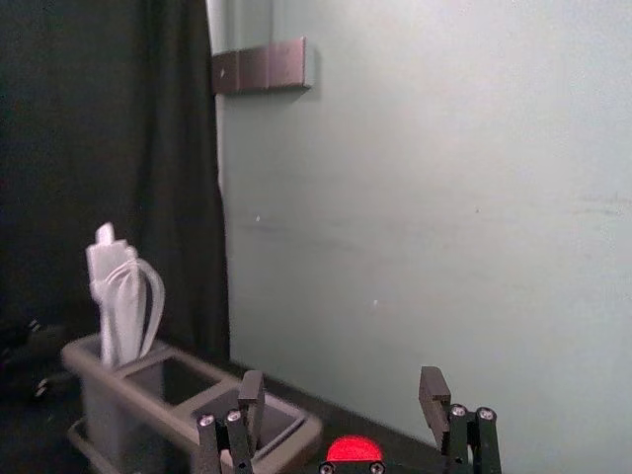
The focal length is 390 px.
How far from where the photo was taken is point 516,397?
0.671 m

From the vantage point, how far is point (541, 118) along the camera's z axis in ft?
1.922

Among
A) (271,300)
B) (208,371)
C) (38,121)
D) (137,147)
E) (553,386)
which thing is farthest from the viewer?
(271,300)

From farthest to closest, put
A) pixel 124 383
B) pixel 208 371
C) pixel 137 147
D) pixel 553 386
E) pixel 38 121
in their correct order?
pixel 137 147 > pixel 38 121 > pixel 553 386 > pixel 208 371 > pixel 124 383

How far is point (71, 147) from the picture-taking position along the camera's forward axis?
778 millimetres

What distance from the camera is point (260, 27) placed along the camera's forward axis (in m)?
0.837

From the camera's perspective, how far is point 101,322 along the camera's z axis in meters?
0.759

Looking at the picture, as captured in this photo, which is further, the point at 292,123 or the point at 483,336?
the point at 292,123

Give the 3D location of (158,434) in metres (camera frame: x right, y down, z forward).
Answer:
(-0.139, 0.174, 0.342)

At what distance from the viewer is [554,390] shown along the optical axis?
636 mm

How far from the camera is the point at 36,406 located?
1.624 feet

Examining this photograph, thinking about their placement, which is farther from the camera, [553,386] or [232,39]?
[232,39]

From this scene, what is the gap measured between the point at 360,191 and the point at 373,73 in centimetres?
21.9

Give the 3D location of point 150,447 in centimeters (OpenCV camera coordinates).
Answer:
(-14.5, 18.4, 33.8)

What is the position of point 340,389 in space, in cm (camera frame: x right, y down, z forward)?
(5.6, 34.4, 87.9)

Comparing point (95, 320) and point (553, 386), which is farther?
point (95, 320)

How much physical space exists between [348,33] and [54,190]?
65.6cm

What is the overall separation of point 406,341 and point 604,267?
1.173 ft

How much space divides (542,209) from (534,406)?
336 mm

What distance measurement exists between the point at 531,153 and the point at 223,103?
67.6cm

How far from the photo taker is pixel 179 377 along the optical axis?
0.310m

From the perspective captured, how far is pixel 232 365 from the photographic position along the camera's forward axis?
0.640 meters

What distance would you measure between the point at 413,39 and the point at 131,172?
0.638m
